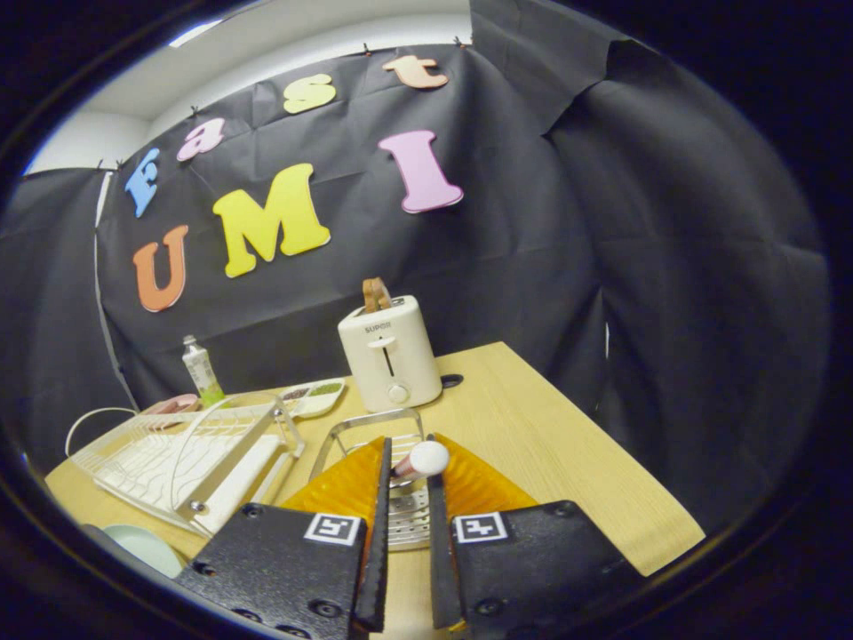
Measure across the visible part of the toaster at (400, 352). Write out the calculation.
True span ≈ 11.8 cm
Opposite edges: (350, 367), (429, 344)
Span in pixels = √((429 − 350)² + (367 − 344)²) = 82 px
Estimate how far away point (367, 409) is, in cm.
42.2
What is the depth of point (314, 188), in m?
0.67
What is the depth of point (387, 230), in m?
0.69
